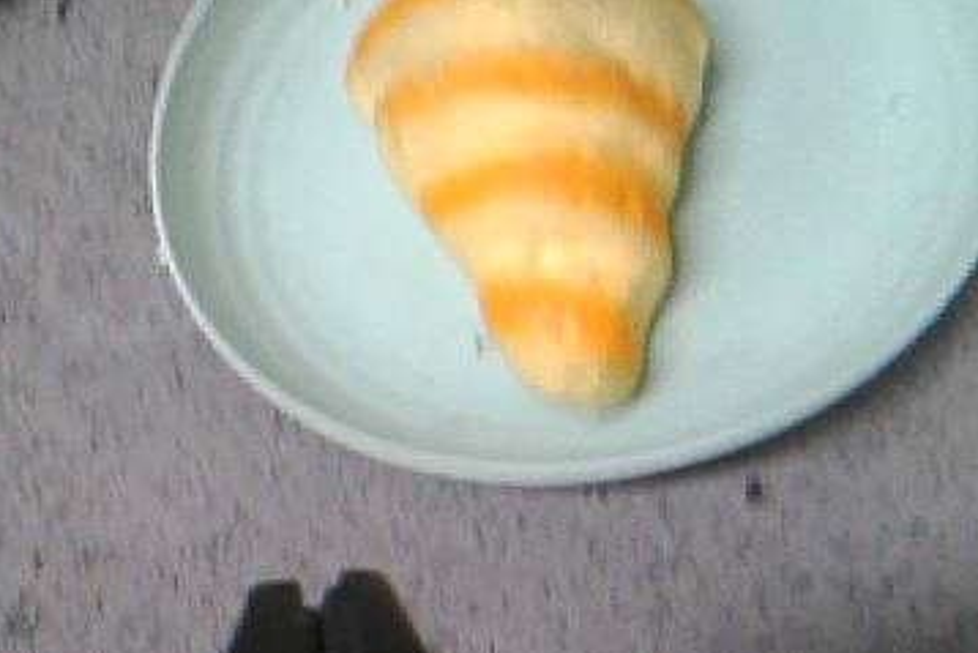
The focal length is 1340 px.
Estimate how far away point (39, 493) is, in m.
0.328
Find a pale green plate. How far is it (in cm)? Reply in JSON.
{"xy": [856, 154], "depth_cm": 31.0}
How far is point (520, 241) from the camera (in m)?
0.289
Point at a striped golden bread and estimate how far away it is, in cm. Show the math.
Position in the image: (528, 72)
Endpoints: (428, 214), (705, 44)
Apparent size = √((705 - 428)² + (214 - 44)²) = 325 px
Real size ≈ 7.4 cm
Depth = focal length · real size / apparent size = 1340 · 7.4 / 325 = 30.5 cm
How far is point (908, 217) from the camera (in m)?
0.297
